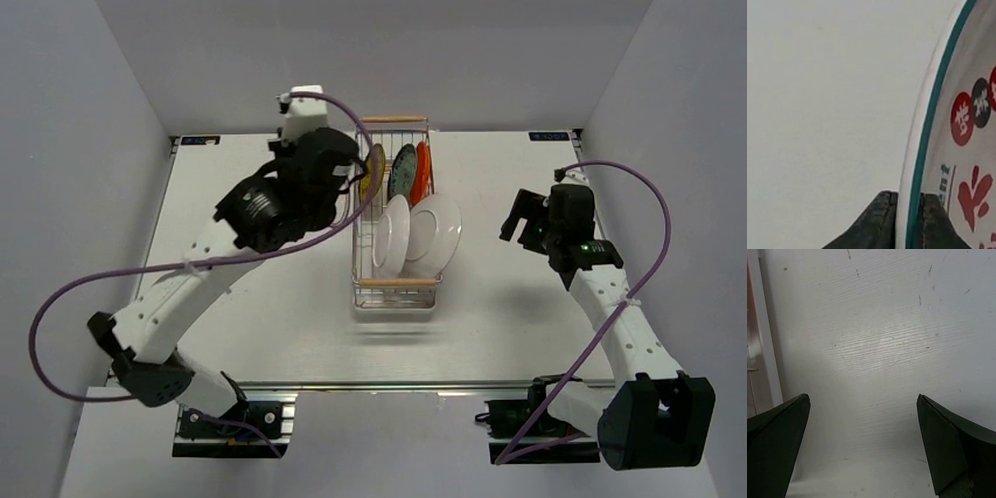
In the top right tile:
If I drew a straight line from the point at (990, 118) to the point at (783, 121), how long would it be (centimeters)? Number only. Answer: 45.7
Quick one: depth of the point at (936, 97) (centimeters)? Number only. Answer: 12.7
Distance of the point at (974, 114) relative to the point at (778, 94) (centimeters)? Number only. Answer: 48.6
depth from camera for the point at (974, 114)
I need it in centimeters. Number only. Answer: 18.2
